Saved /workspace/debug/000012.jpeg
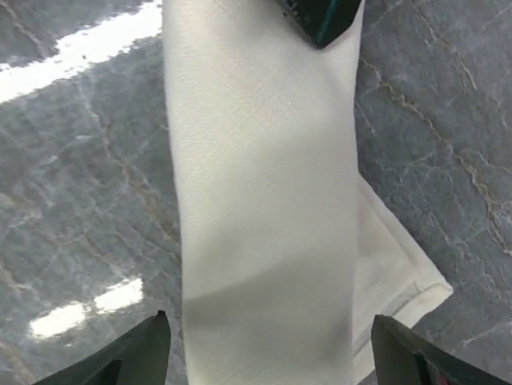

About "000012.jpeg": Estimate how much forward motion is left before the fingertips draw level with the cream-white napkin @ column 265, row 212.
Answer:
Around 0.022 metres forward.
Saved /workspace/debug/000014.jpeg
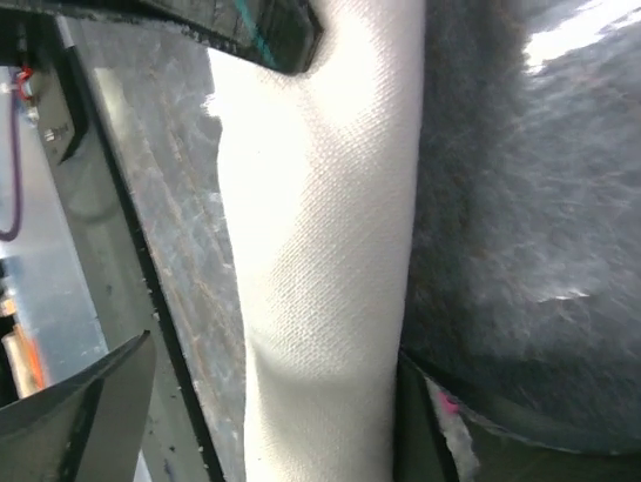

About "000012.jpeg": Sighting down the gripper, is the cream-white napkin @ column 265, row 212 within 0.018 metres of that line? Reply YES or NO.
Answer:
NO
